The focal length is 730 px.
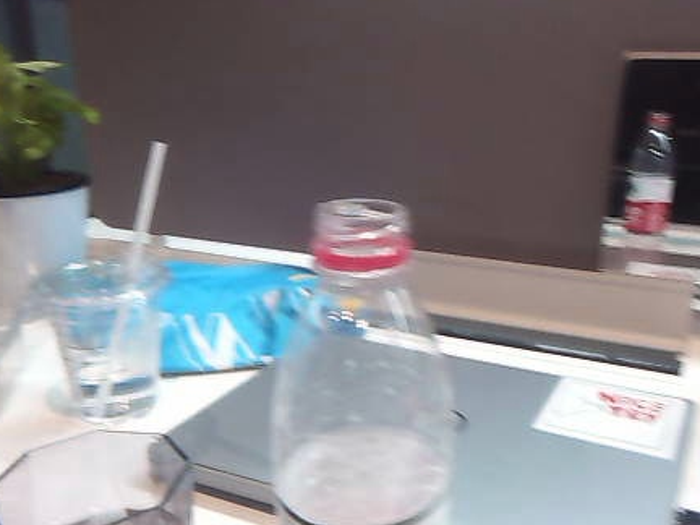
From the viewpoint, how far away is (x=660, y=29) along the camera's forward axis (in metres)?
0.659

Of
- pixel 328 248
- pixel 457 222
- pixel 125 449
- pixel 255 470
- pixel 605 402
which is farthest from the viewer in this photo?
pixel 457 222

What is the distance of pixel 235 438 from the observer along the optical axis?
495 mm

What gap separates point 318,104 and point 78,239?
0.977 ft

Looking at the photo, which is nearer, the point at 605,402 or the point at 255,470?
the point at 255,470

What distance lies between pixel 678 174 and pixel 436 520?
21.38 inches

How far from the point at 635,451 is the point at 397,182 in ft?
1.433

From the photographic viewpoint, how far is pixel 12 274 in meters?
0.788

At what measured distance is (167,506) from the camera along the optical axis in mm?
294

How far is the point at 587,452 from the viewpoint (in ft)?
1.508

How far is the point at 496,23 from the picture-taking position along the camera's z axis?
725mm

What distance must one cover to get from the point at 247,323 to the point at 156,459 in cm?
34.0

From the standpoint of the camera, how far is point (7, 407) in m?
0.595

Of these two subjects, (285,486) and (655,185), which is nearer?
(285,486)

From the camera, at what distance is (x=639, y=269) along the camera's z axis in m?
0.721

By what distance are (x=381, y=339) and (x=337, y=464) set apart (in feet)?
0.139

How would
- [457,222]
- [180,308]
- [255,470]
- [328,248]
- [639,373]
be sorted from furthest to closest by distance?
[457,222] → [180,308] → [639,373] → [255,470] → [328,248]

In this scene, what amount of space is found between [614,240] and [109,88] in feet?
2.145

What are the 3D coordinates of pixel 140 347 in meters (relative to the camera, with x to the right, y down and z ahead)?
(-0.154, 0.063, 0.553)

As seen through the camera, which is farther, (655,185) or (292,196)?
(292,196)

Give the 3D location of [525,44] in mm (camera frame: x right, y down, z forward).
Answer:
(171, -212, 717)

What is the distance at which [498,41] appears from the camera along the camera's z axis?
2.390 ft

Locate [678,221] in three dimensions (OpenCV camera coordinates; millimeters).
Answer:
(315, -40, 693)
